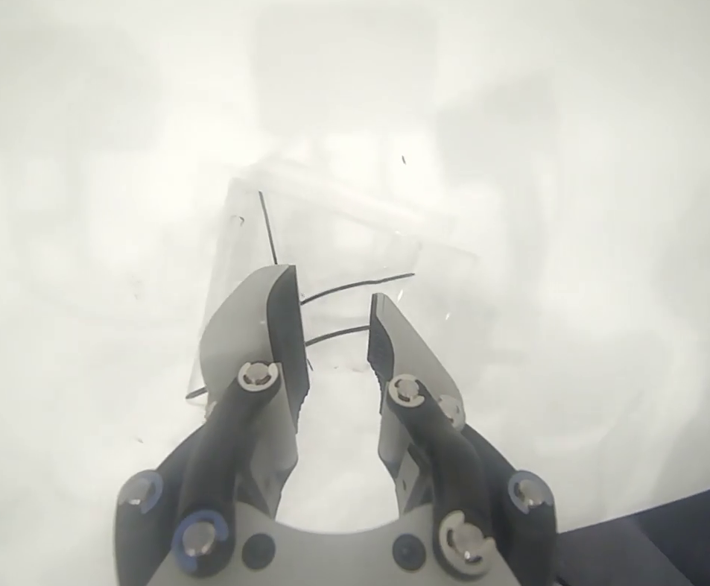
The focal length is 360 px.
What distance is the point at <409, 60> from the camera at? Roughly 5.8 inches.
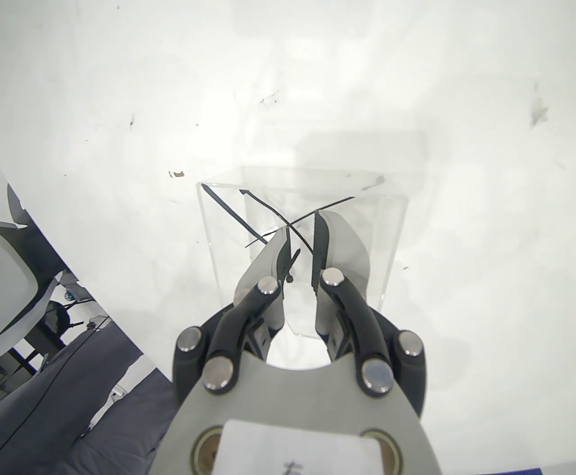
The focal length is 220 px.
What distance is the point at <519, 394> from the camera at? Roughly 6.7 inches.
